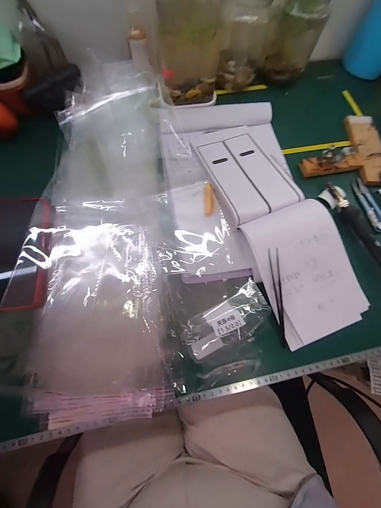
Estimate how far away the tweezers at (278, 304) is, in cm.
27.2
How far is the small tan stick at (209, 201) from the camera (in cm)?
32.5
